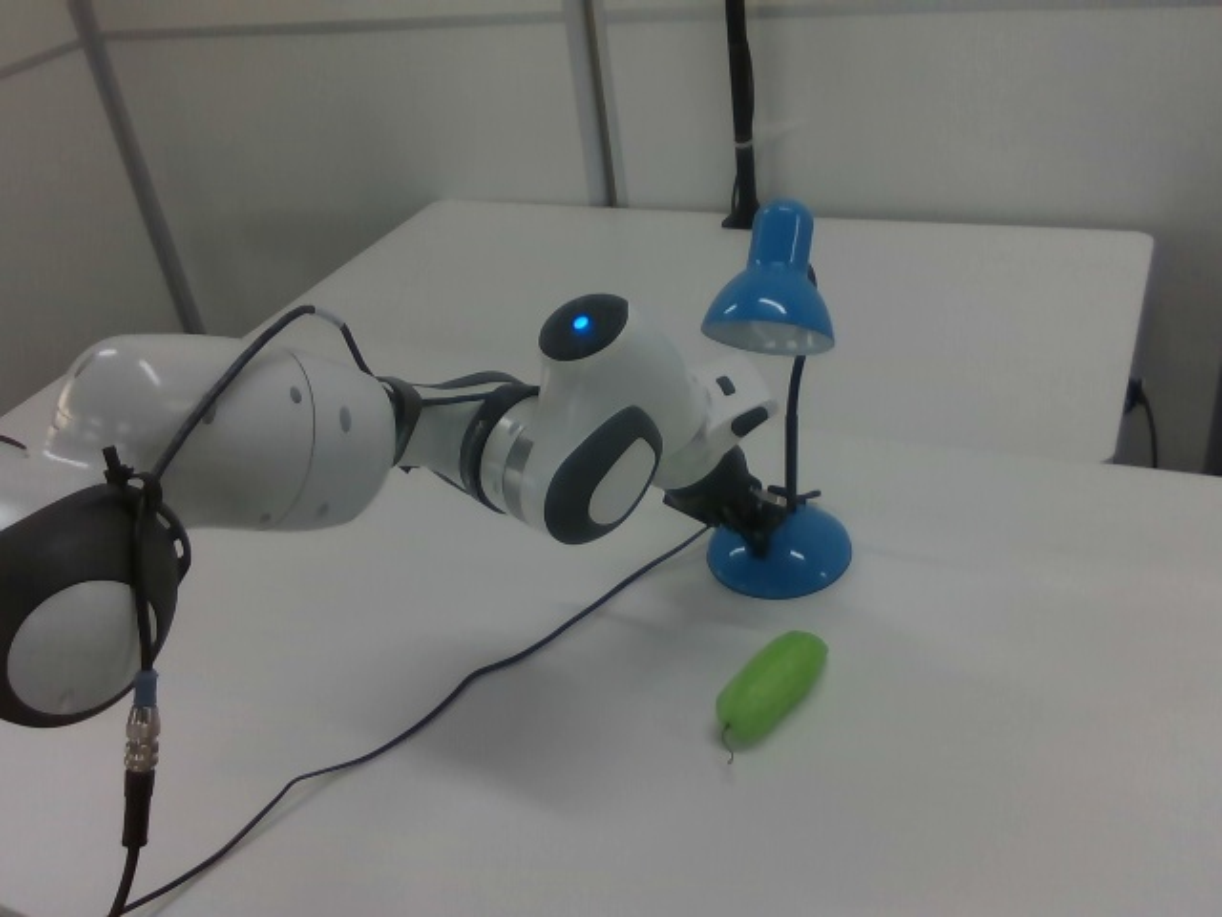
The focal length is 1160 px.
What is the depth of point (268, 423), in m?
0.623
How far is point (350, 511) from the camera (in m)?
0.680
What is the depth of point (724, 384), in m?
0.929
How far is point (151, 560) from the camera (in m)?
0.557
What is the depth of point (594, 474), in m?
0.819
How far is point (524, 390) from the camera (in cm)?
89.1
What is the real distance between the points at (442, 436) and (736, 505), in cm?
27.9
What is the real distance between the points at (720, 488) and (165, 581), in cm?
50.6
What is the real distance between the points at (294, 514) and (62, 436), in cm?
12.7
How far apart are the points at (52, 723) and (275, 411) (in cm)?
18.9
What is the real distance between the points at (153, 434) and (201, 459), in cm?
2.8
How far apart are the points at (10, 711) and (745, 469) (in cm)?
60.9
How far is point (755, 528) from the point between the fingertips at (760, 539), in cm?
4.7
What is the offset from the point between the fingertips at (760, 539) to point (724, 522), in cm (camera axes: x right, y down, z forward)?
-4.0, -1.9, -5.3
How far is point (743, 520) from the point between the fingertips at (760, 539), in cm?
7.6
